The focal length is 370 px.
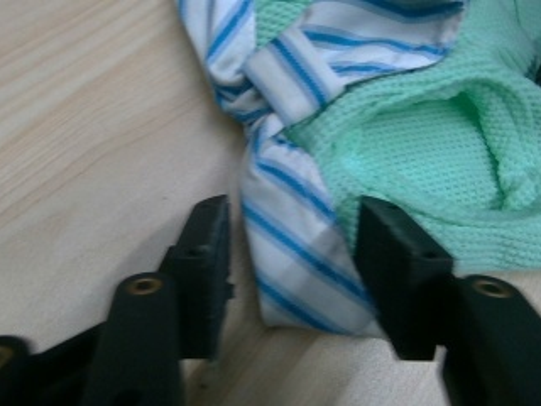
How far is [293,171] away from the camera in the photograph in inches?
4.16

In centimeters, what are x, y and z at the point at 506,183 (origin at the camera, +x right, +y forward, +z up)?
(8.2, 12.9, 0.7)

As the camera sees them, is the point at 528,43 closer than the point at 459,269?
No

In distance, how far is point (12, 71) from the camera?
12.3 cm

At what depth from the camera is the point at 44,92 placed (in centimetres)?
12.2

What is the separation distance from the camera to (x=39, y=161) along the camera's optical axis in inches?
4.47

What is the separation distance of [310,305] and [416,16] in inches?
3.70

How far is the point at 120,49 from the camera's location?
133 mm

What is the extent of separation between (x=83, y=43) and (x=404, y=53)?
0.367 ft

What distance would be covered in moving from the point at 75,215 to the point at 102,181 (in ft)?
0.043

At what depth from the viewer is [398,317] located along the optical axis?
0.074 m

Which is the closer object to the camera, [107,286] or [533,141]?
[107,286]

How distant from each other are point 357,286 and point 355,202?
23 millimetres

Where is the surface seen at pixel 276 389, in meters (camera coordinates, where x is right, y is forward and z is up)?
(0.002, 0.101, -0.052)

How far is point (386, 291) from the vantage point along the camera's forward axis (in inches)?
3.06

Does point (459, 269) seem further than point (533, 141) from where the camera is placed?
No

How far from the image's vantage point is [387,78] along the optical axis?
0.369 ft
